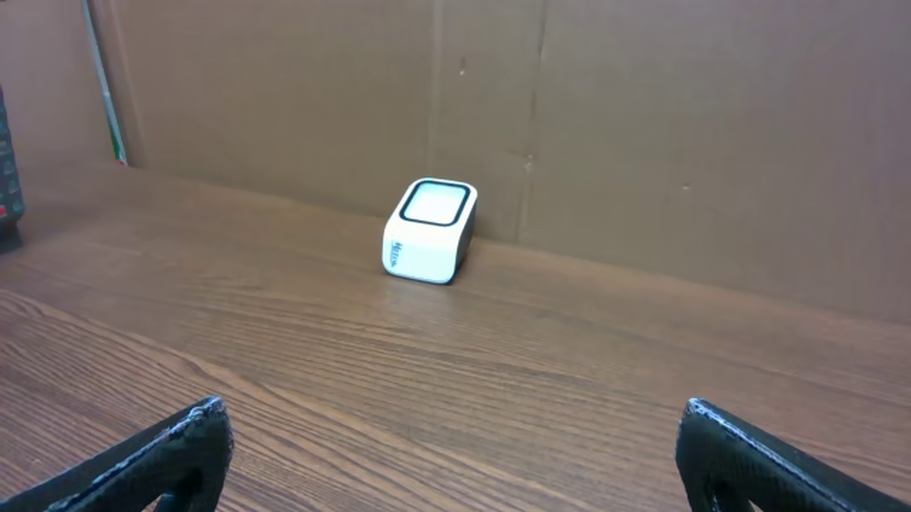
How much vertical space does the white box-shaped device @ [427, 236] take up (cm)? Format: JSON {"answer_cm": 8.7}
